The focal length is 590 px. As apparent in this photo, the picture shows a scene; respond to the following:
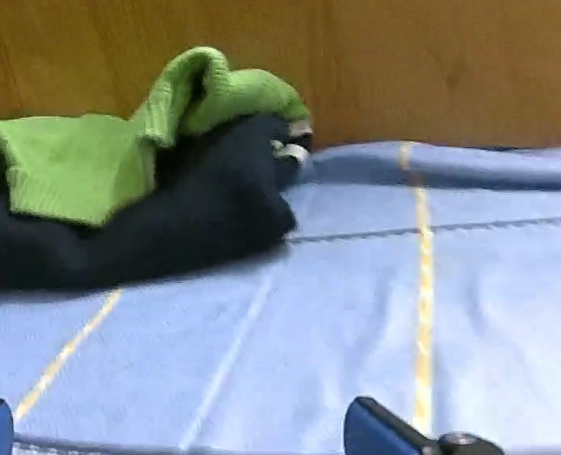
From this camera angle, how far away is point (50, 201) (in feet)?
1.01

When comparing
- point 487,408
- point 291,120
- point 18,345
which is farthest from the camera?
point 291,120

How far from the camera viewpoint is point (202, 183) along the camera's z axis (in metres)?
0.29

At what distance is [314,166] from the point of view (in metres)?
0.39

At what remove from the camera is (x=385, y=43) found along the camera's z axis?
0.39m

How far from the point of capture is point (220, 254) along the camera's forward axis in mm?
294

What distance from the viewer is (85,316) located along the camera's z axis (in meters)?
0.27

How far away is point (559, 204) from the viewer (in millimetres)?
292

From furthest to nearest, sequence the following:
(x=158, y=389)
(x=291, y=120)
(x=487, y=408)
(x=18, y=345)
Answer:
(x=291, y=120), (x=18, y=345), (x=158, y=389), (x=487, y=408)

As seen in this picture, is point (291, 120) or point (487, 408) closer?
point (487, 408)

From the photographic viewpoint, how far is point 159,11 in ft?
1.31

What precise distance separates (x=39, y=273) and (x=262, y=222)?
0.12m

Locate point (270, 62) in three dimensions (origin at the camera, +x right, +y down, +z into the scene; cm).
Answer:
(-0.5, -11.4, 40.6)

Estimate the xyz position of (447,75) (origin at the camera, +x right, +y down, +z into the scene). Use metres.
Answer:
(0.116, -0.103, 0.388)

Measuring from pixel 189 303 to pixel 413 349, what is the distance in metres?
0.11

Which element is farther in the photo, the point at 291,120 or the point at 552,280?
the point at 291,120

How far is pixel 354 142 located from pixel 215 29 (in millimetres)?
124

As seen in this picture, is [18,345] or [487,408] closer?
[487,408]

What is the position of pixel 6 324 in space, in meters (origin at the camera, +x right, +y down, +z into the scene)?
(-0.138, 0.049, 0.278)

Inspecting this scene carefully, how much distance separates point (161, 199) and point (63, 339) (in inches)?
3.34

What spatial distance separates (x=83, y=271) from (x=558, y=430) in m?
0.23

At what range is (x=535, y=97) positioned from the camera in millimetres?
375

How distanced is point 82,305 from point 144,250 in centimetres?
4.1
